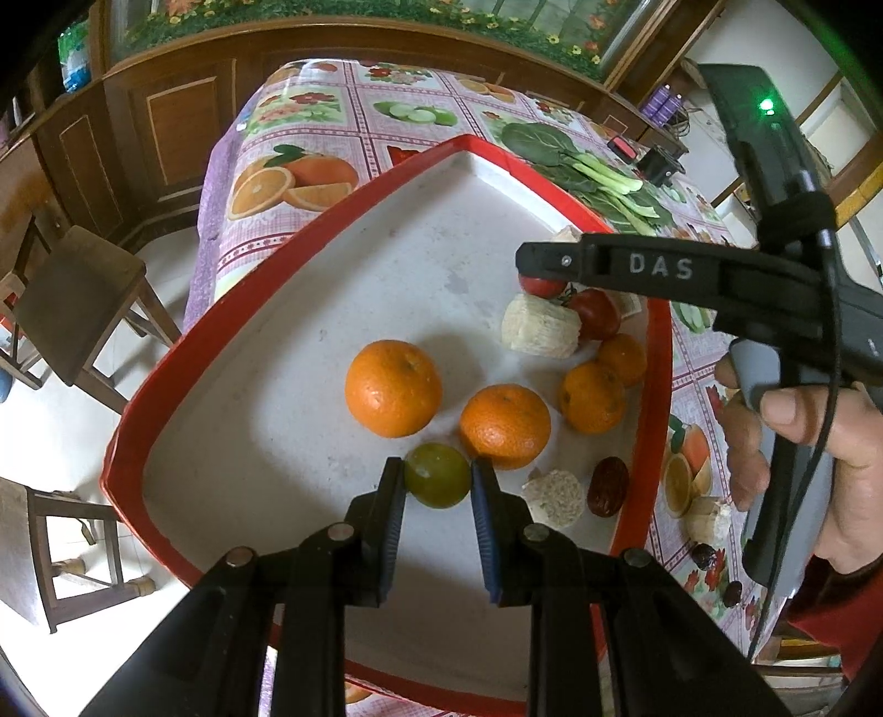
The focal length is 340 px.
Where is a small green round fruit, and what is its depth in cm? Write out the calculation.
Position in the image: (437, 475)
Edges: (437, 442), (437, 509)
Span in pixels = 509 - 442 = 67 px
Physical span: about 2.4 cm
Depth = focal length * physical span / span in pixels = 340 * 2.4 / 67 = 12.2 cm
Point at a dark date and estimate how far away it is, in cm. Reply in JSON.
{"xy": [607, 486], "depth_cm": 14.6}
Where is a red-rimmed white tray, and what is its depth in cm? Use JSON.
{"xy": [170, 361], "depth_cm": 8.8}
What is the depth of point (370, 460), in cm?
12.7
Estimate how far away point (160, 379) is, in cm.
8.6
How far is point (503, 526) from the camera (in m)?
0.080
